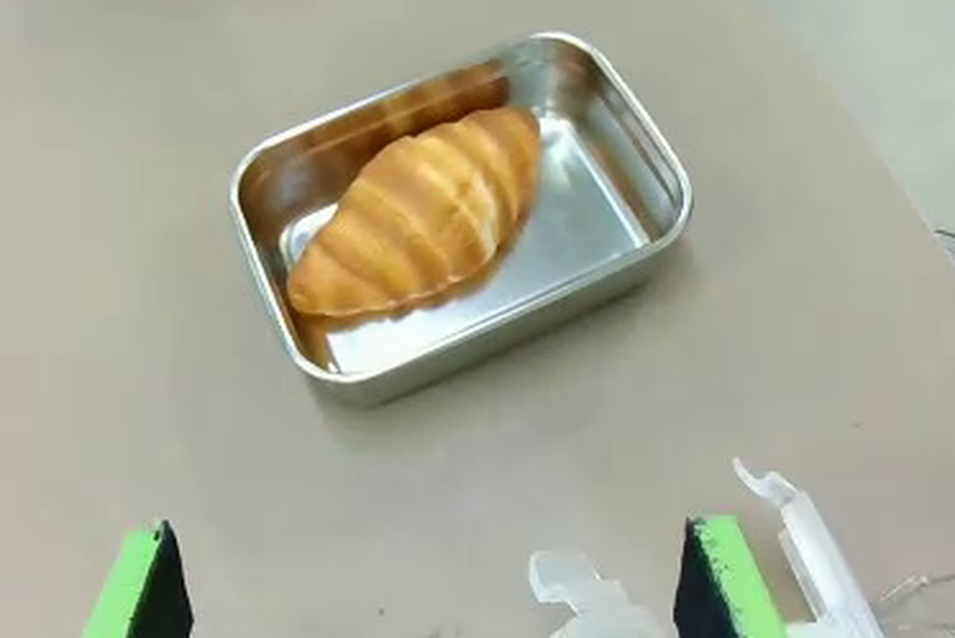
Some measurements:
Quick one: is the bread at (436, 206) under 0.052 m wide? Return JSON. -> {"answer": false}
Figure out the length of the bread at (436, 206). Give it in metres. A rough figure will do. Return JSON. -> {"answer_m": 0.12}
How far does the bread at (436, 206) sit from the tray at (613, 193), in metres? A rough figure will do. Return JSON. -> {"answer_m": 0.10}
